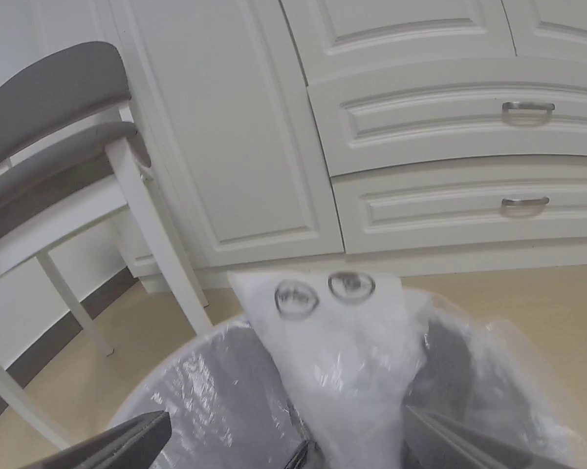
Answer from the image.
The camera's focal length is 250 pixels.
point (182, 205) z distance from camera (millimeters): 665
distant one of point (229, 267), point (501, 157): point (229, 267)
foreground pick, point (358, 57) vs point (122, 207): point (122, 207)
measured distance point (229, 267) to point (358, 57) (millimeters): 594
